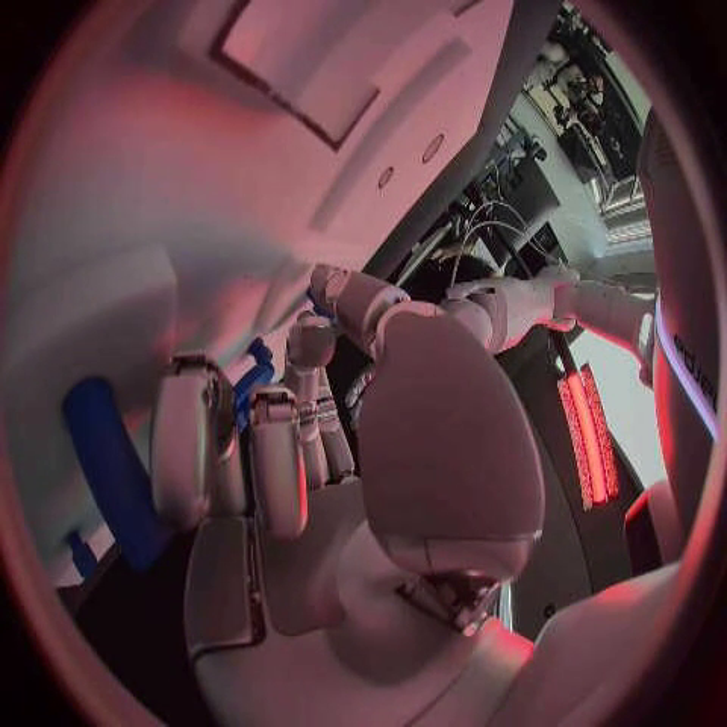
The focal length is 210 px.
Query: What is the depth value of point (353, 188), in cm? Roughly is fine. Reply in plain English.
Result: The z-distance from the camera to point (353, 188) is 10 centimetres.
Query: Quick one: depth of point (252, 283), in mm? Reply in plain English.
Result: From the lens, point (252, 283) is about 97 millimetres away.
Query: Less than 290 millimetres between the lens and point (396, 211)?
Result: yep
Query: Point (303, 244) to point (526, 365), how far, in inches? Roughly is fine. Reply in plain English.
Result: The distance separating point (303, 244) and point (526, 365) is roughly 118 inches.
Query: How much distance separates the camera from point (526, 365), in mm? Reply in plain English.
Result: In camera coordinates, point (526, 365) has a depth of 2103 millimetres.
